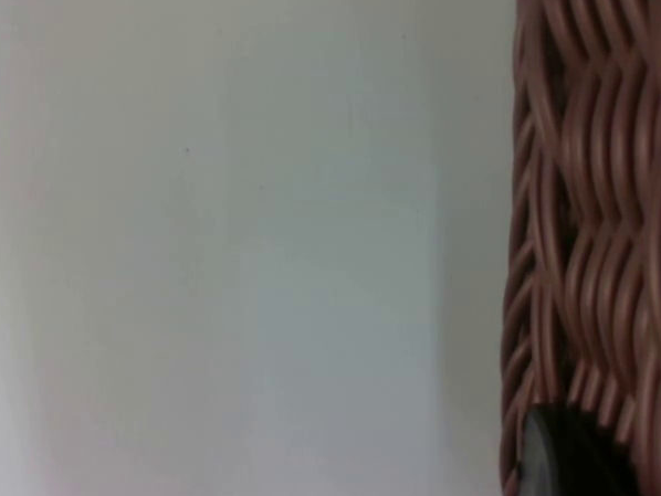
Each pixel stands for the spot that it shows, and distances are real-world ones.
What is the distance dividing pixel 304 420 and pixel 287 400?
0.01 meters

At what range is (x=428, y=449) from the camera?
29.7 centimetres

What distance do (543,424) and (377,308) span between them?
0.15 meters

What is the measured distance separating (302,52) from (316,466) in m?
0.16

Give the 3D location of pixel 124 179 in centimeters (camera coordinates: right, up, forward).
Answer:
(-7.1, 2.3, 23.5)

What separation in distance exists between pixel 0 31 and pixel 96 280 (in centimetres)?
8.4

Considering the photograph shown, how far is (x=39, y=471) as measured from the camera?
234 millimetres

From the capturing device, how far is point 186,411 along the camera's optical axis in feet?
0.83

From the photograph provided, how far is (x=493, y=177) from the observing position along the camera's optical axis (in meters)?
0.29

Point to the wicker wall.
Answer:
(594, 231)

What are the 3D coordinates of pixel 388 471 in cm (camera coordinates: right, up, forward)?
(2.5, -9.6, 29.0)

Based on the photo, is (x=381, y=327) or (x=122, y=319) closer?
(x=122, y=319)

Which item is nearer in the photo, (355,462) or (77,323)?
(77,323)

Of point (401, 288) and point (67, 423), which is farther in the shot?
point (401, 288)

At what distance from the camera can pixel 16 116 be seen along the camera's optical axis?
0.22 m

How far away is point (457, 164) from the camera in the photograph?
0.28 meters

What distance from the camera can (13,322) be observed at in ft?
0.74

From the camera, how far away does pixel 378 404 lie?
0.933 ft
